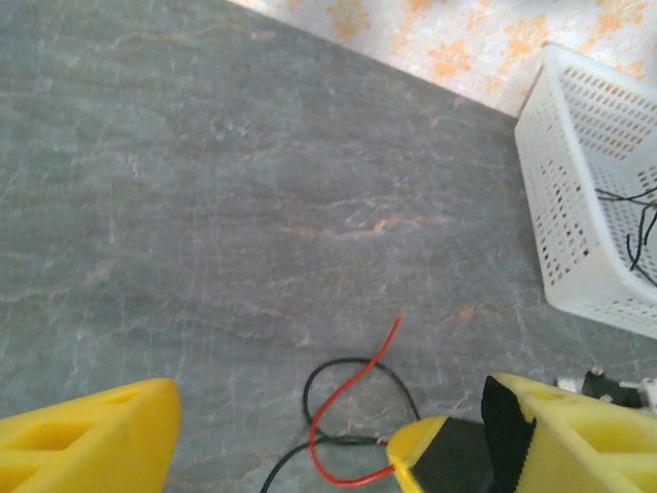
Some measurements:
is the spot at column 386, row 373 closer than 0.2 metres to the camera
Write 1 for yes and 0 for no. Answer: 0
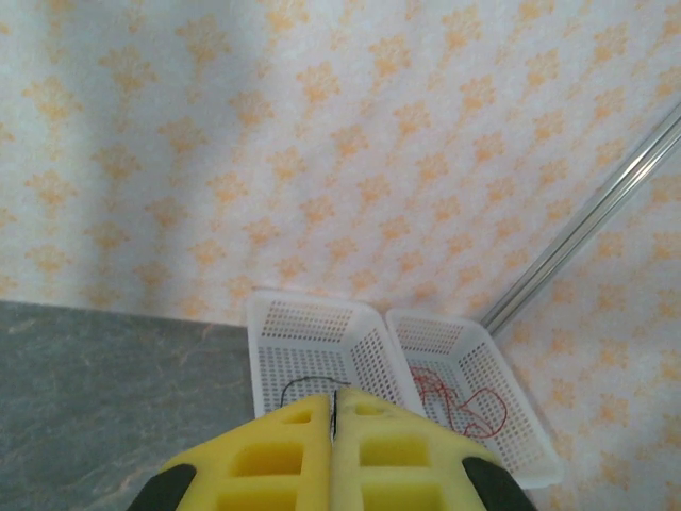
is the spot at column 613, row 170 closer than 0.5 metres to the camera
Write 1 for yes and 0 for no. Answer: 0
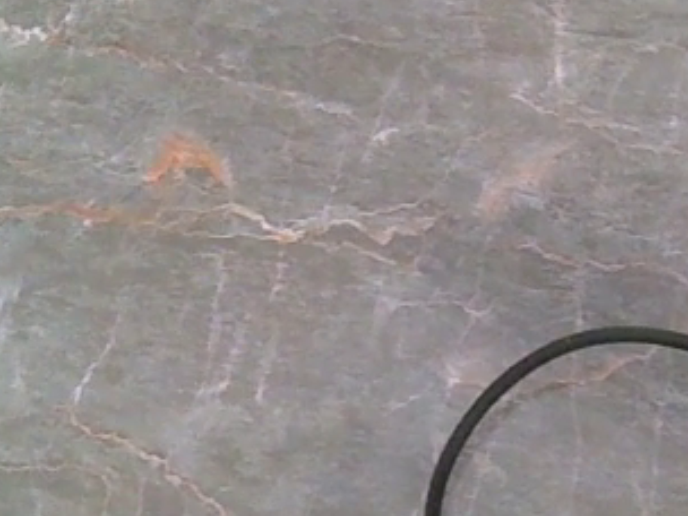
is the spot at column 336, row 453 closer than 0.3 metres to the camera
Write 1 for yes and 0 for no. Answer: 1
